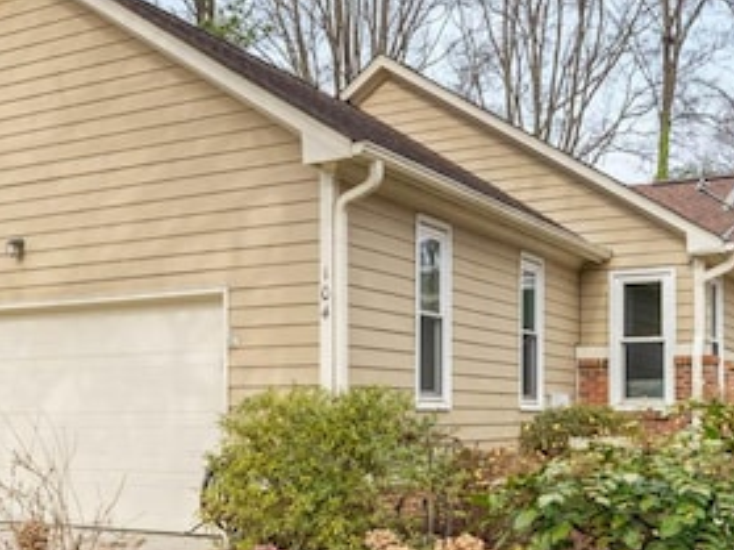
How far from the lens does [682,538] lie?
517cm

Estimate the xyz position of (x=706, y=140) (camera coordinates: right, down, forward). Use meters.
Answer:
(8.36, -3.31, 27.12)

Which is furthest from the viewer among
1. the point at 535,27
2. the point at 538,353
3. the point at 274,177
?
the point at 535,27

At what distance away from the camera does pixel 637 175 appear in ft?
85.8

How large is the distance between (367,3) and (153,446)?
16095 millimetres

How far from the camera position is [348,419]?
25.2 feet

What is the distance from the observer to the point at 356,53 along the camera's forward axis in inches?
934

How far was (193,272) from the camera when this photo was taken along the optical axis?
9.27 metres

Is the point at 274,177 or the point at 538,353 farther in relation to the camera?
the point at 538,353

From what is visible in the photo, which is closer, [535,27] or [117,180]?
[117,180]

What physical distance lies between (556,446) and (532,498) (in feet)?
18.4

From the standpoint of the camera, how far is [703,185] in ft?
56.9

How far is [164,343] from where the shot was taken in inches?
373

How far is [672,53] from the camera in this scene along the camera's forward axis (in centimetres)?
2521

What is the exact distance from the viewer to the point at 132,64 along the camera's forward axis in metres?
9.72

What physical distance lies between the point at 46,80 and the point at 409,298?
3.89 m

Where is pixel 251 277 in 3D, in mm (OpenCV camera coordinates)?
(-926, 17, 8986)

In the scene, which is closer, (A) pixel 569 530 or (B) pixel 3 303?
(A) pixel 569 530

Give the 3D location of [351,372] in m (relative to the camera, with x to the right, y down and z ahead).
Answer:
(-0.12, 0.75, 8.67)

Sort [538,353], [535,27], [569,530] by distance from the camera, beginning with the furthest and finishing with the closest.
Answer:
[535,27], [538,353], [569,530]

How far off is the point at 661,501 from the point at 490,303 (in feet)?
19.7

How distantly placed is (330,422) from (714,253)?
7.11 m

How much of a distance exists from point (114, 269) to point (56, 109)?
1654 mm
